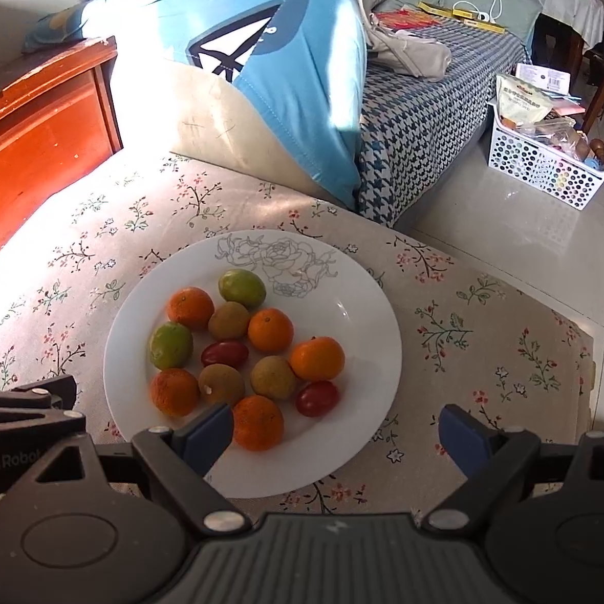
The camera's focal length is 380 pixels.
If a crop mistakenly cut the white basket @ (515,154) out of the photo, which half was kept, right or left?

left

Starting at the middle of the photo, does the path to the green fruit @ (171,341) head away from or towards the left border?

towards

